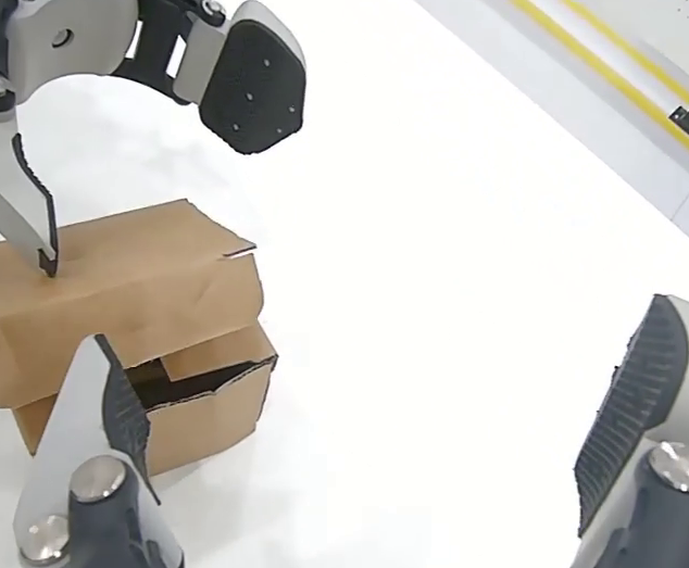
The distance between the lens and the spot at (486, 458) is 294 mm.
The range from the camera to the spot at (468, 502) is 279 mm.
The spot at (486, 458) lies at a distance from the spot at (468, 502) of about 27 mm.
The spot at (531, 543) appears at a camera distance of 276 mm.
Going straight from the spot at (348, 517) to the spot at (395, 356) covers 91 mm.
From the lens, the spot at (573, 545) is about 280 mm away.
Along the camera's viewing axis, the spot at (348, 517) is 260 mm out.
